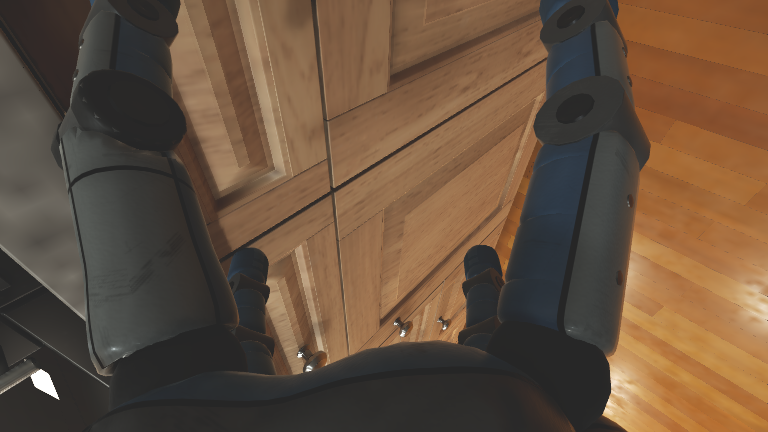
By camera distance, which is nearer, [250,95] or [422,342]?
[422,342]

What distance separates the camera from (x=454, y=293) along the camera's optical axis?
967mm

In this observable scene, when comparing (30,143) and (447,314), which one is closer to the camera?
(30,143)

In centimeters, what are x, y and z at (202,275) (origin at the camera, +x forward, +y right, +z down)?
(4.8, -2.5, 0.8)

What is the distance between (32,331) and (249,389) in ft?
1.26

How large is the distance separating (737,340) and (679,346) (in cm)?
13.4

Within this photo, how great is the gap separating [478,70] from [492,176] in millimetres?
289

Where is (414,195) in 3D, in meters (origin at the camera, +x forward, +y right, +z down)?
(0.473, 0.041, -0.027)

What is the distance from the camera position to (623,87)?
6.1cm

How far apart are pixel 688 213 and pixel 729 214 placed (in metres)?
0.07

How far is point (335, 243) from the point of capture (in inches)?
14.84

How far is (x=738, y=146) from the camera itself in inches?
26.37

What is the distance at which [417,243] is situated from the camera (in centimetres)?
55.9

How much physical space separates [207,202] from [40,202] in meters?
0.10

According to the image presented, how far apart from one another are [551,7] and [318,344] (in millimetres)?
483

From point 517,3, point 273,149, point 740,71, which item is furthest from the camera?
point 740,71

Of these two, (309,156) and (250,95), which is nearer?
(250,95)

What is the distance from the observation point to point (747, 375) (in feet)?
2.88

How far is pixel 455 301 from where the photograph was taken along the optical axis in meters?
1.02

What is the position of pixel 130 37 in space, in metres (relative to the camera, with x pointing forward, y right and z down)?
(0.064, -0.045, -0.032)

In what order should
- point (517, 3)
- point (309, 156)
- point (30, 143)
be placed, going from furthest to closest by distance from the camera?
point (517, 3)
point (309, 156)
point (30, 143)

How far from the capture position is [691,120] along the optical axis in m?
0.70

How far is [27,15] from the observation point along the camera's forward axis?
0.13m
